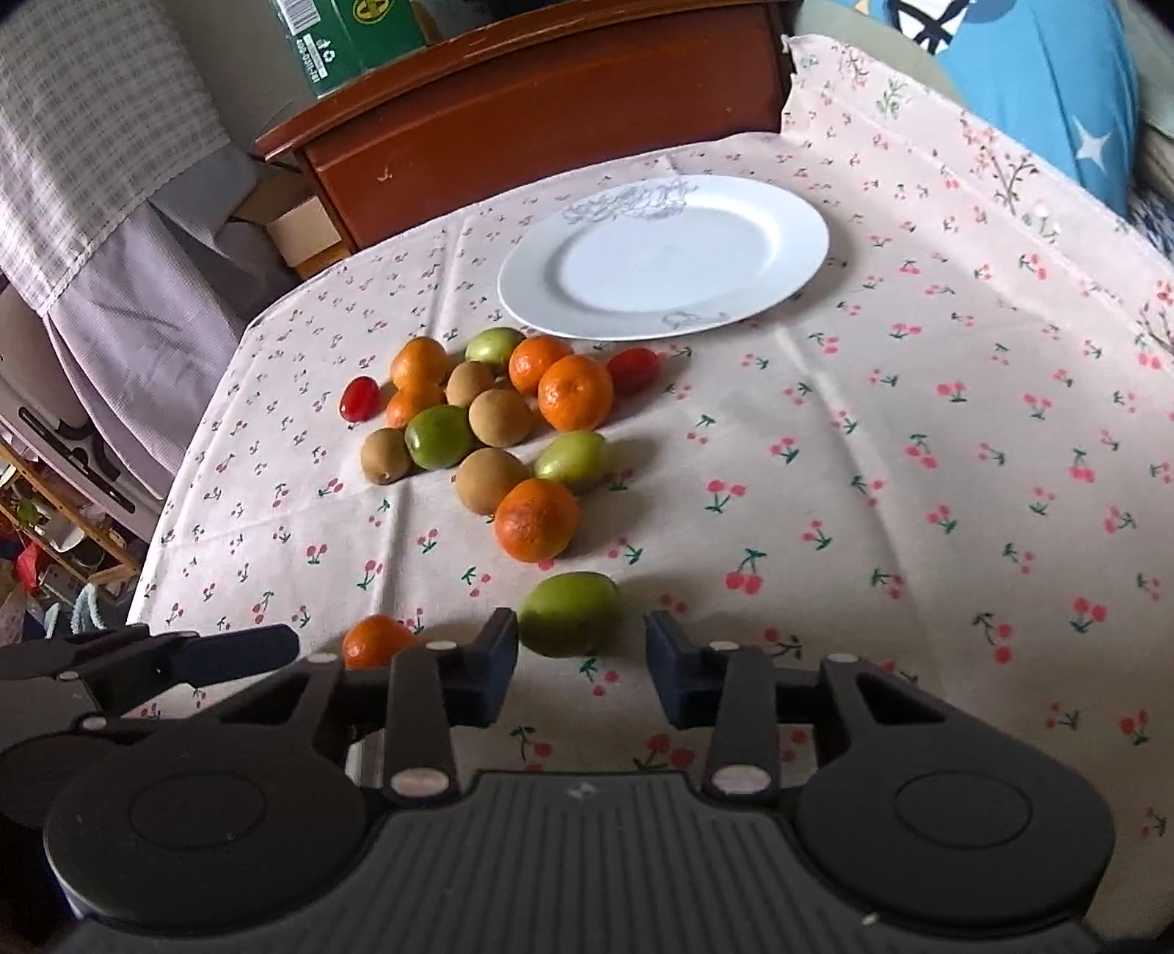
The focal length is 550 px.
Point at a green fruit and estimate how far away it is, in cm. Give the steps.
Position in the image: (569, 613)
Endpoints: (567, 573), (572, 657)
Size in the image = √((572 - 567)² + (657 - 573)²) = 84 px
Actual size ≈ 2.7 cm
Distance from the camera = focal length × actual size / size in the image = 550 × 2.7 / 84 = 17.7 cm
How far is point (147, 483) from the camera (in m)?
0.67
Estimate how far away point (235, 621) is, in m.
0.24
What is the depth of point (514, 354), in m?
0.26
